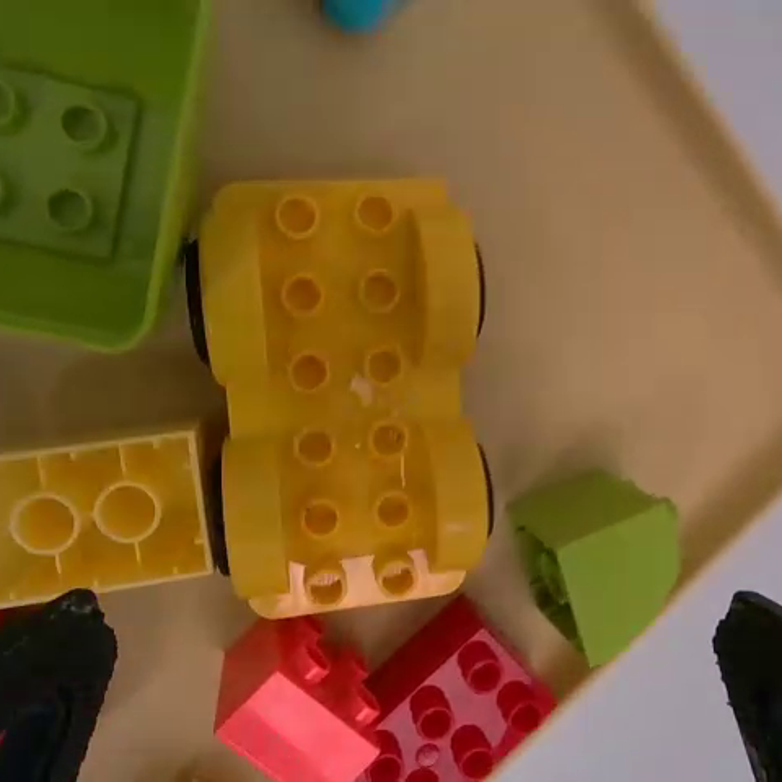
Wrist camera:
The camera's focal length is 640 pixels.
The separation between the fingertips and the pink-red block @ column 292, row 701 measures 0.057 m.
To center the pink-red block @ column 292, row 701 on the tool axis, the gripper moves 0.025 m to the left and 0.046 m down.
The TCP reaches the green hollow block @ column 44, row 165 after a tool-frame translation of 0.072 m to the left, 0.059 m up and 0.062 m forward.
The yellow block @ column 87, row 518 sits 0.079 m from the gripper's fingertips.
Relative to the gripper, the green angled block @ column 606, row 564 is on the right.
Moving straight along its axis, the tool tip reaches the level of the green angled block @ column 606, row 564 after 0.046 m.
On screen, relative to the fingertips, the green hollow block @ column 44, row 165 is higher.
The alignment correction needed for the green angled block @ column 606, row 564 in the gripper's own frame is 0.046 m to the right and 0.027 m down.
